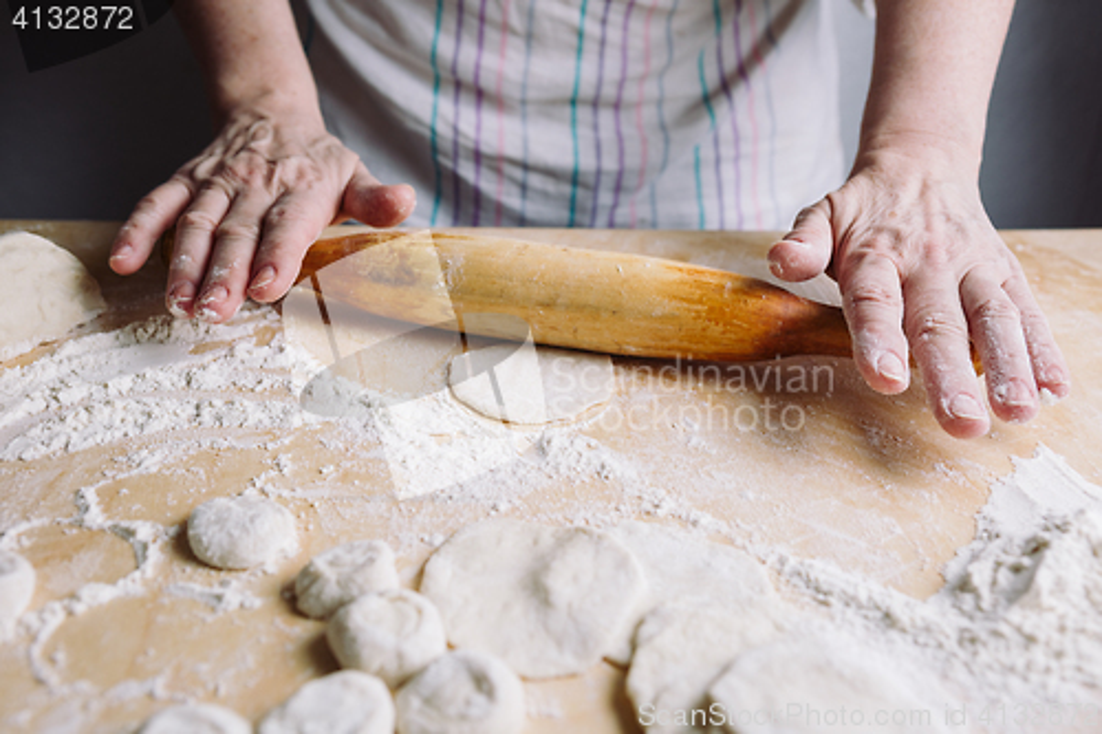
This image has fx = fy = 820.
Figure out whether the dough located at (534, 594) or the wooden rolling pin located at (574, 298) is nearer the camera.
Looks like the dough.
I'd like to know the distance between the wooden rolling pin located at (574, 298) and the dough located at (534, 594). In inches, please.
Close to 6.8 in.
